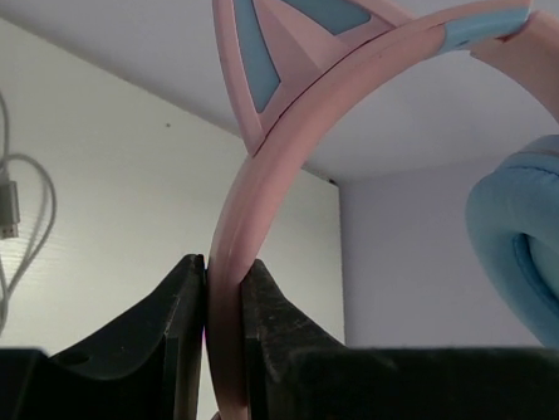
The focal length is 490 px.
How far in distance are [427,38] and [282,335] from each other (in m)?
0.082

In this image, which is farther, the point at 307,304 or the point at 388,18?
the point at 307,304

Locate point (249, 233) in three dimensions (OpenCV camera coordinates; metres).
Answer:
(-0.008, 0.006, 0.122)

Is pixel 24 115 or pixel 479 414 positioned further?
pixel 24 115

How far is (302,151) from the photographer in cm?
12.3

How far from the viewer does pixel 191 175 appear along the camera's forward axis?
60.7cm

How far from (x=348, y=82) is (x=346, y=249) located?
2.825ft

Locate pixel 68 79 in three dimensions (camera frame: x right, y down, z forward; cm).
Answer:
(-20.6, -12.7, 46.4)

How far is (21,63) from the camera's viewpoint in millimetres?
423

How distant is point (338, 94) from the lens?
122 millimetres

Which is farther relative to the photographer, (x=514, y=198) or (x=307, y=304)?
(x=307, y=304)

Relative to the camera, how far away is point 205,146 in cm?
63.8

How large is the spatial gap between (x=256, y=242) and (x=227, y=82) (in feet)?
0.132

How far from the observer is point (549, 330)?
151 millimetres

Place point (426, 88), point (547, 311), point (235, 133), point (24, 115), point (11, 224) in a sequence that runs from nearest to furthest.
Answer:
point (547, 311)
point (11, 224)
point (24, 115)
point (426, 88)
point (235, 133)

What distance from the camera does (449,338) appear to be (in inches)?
33.26

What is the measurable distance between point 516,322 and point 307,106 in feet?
2.612

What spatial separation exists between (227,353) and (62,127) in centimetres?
39.7

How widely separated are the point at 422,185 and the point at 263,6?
834mm

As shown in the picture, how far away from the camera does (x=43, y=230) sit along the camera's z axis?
0.422 m

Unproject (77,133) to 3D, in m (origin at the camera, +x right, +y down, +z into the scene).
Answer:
(-0.197, -0.074, 0.465)

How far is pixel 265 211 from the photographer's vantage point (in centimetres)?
12.2

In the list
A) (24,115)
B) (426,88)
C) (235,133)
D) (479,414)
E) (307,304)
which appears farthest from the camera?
(307,304)
